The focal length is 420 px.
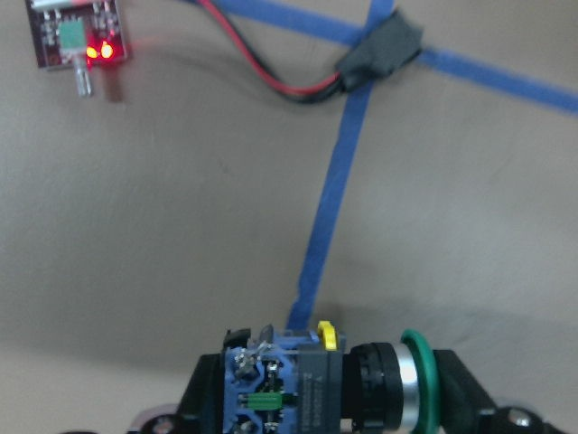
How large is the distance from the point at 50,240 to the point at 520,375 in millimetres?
233

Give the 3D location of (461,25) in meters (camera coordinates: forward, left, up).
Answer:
(0.193, -0.079, 0.089)

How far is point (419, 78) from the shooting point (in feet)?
0.63

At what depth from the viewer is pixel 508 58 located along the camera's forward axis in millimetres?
196

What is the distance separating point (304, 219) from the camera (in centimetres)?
19.3

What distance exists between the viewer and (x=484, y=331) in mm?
206

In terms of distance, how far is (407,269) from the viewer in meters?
0.20

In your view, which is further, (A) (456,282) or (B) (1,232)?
(A) (456,282)

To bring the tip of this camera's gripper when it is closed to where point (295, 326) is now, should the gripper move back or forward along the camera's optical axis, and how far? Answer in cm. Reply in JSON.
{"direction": "forward", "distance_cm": 3.7}

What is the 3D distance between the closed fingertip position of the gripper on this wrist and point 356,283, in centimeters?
5.0

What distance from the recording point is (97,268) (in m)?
0.19

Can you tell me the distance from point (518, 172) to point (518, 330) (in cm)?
7.8

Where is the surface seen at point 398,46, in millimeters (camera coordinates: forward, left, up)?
(177, -45, 73)

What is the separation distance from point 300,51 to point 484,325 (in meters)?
0.16

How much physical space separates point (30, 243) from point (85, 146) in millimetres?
49

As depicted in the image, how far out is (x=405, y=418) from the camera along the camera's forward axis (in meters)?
0.14

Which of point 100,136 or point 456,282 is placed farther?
point 456,282

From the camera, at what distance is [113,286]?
187 millimetres

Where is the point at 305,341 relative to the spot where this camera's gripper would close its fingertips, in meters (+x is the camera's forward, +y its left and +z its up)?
(-0.010, 0.007, 0.014)

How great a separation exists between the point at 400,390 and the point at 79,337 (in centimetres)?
14.0

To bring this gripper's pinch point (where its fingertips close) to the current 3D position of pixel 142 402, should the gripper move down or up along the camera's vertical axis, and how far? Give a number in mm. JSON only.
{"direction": "down", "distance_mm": 27}

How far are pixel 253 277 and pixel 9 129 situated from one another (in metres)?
0.12

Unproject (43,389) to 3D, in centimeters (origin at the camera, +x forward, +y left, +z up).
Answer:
(18.8, 11.2, -7.7)

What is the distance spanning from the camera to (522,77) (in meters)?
0.20
